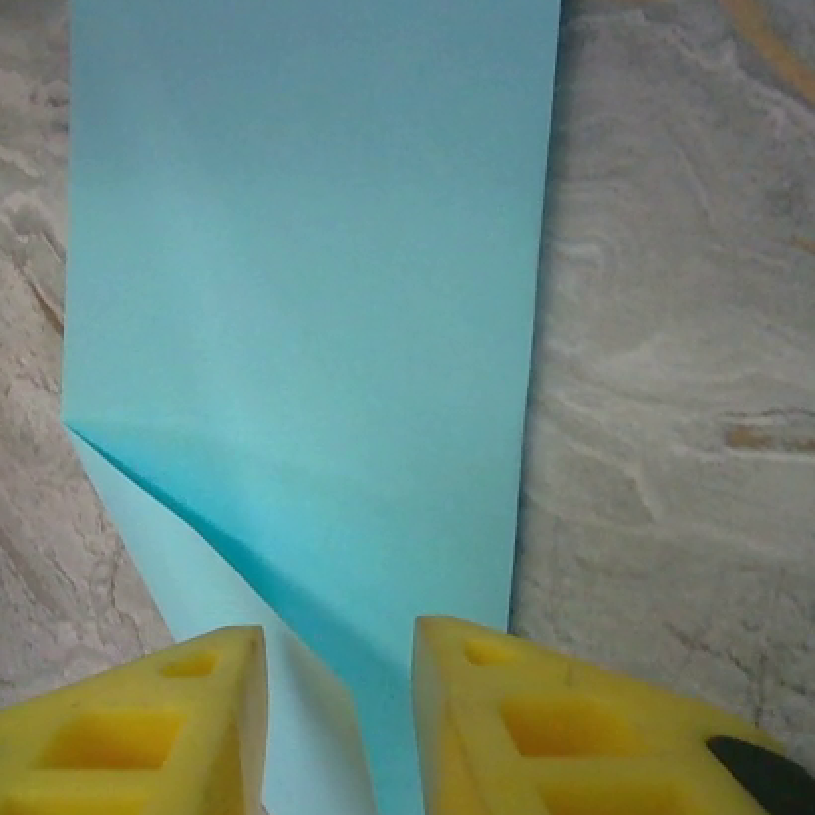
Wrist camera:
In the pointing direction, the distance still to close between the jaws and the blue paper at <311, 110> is 5.3 centimeters.
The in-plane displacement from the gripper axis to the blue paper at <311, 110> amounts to 0.4 centimeters to the left and 5.7 centimeters up.
